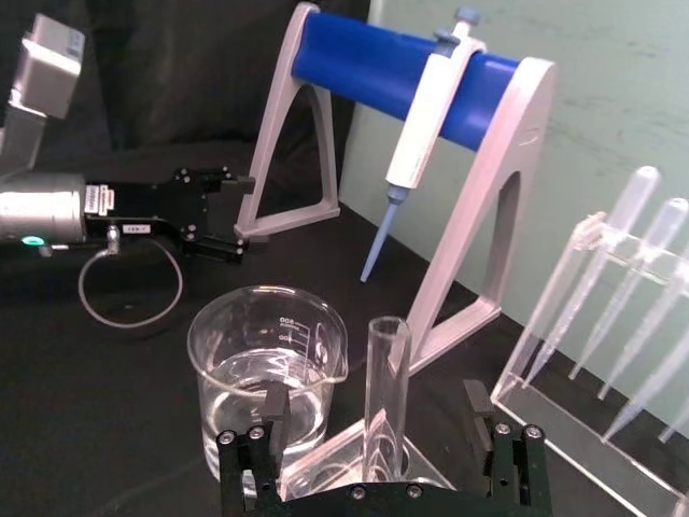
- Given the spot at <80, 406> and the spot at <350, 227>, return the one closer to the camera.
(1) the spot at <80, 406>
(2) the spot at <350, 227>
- (1) the spot at <80, 406>
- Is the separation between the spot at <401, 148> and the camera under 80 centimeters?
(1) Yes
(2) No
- (1) Yes
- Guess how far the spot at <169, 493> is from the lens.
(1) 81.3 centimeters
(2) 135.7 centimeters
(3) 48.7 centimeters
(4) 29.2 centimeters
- (4) 29.2 centimeters
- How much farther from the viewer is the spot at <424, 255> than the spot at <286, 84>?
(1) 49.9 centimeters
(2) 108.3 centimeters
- (1) 49.9 centimeters
